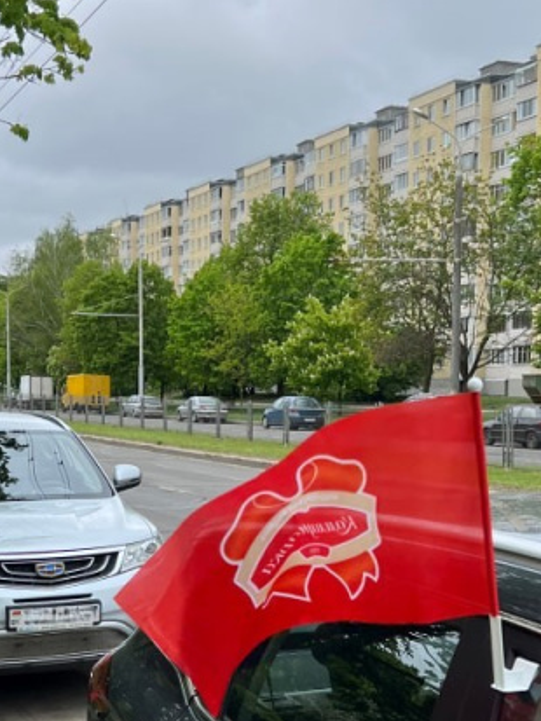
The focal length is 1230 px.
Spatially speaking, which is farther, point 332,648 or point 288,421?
point 288,421

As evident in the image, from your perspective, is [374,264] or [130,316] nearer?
[374,264]

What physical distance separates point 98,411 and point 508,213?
120 ft

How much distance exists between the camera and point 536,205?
47510 mm

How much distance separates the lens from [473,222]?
45929 mm

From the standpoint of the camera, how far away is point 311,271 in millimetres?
72035

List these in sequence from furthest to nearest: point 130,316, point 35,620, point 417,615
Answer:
point 130,316
point 35,620
point 417,615

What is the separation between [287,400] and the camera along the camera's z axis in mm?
53772

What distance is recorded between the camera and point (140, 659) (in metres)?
3.00

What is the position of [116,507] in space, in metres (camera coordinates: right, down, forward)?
(-0.98, 0.94, 7.76)

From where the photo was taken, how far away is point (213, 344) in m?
63.3

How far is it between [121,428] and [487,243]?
1978 cm

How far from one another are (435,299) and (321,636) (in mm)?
46302

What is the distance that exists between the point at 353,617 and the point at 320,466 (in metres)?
0.29

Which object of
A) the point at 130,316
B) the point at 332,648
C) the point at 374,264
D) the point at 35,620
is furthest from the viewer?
the point at 130,316

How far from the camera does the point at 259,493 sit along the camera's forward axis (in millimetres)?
2280

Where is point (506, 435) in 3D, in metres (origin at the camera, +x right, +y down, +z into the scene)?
(6.03, 1.96, 31.81)

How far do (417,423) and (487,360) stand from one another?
187ft

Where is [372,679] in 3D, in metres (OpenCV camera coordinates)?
(0.18, 0.55, 2.10)

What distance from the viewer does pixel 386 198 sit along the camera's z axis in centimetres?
4815

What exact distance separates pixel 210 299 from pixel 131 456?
28919 mm

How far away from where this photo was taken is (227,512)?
2.40m

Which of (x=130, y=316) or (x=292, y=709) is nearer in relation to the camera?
(x=292, y=709)
